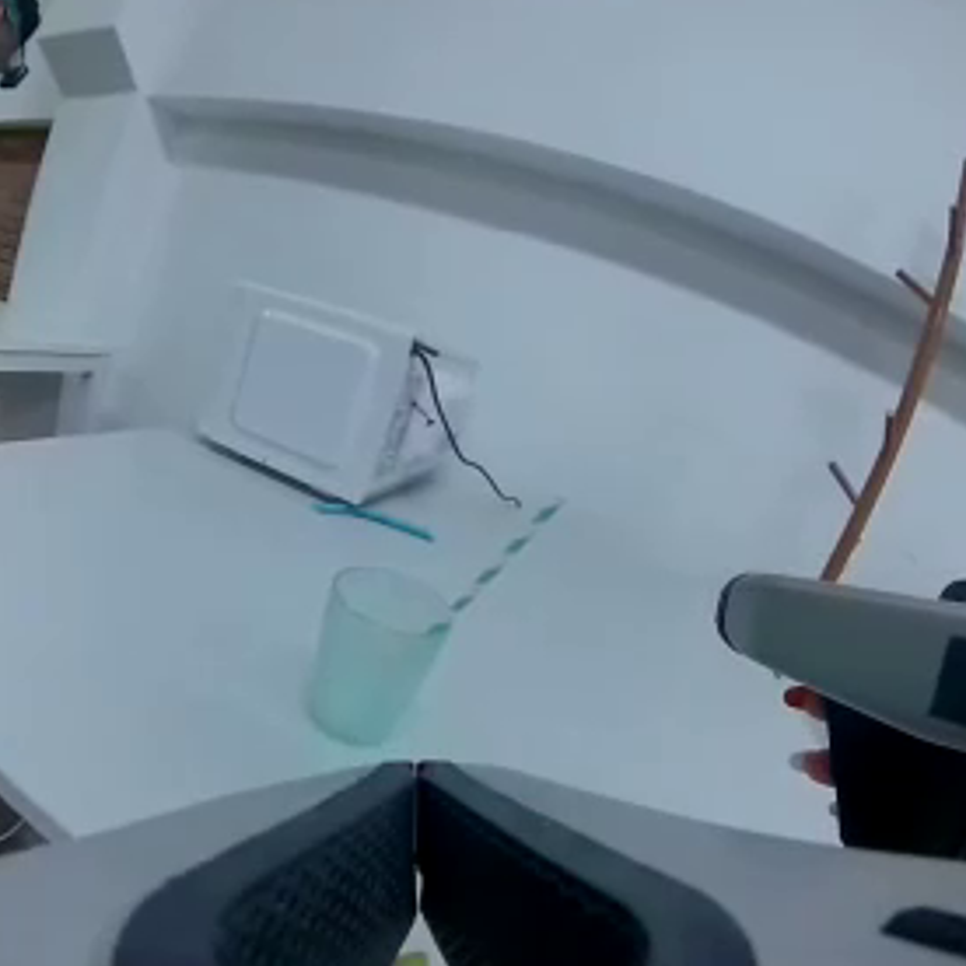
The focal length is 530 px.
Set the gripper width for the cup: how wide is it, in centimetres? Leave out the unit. 6.5
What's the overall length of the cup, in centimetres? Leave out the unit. 11.5
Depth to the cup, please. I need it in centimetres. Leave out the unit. 28.7
